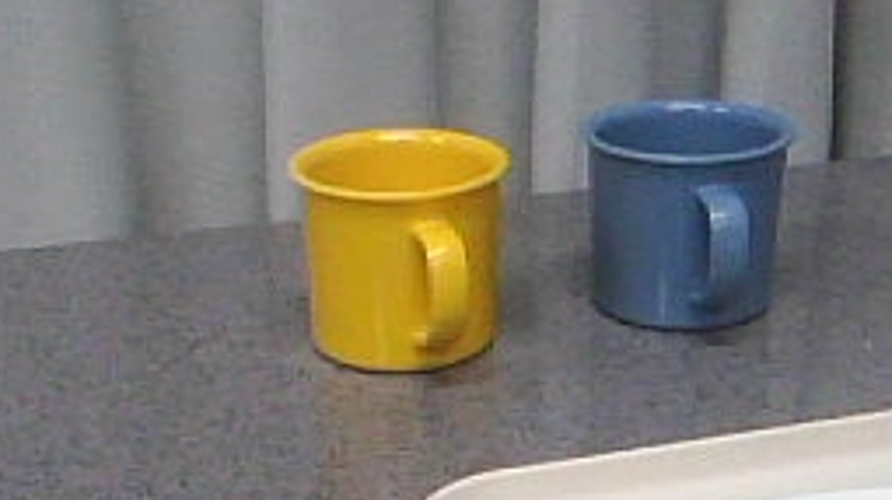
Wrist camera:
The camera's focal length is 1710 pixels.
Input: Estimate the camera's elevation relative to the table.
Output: Roughly 9.5 inches
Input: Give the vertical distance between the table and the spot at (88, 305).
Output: Roughly 0.0 inches
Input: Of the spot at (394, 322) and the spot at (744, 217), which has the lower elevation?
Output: The spot at (394, 322)
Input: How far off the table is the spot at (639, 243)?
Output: Roughly 1.3 inches
